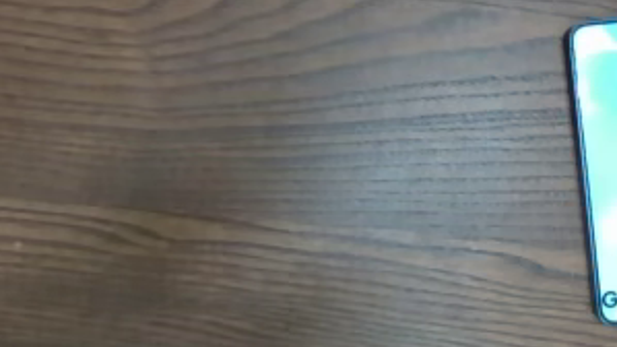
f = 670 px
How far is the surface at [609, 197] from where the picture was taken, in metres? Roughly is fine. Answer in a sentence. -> Relative to the camera, the surface at [609, 197] sits at a depth of 0.34 m.
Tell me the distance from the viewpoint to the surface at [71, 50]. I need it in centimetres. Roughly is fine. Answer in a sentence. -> Relative to the camera, the surface at [71, 50] sits at a depth of 35 cm.
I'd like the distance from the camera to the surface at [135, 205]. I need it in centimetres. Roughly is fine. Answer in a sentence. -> The range from the camera to the surface at [135, 205] is 35 cm.
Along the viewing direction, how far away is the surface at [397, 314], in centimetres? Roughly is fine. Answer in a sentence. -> Seen from the camera, the surface at [397, 314] lies at a depth of 34 cm.
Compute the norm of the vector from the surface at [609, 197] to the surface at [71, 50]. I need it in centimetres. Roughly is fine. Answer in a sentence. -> The vector from the surface at [609, 197] to the surface at [71, 50] has a length of 28 cm.
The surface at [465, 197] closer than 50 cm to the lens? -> Yes.
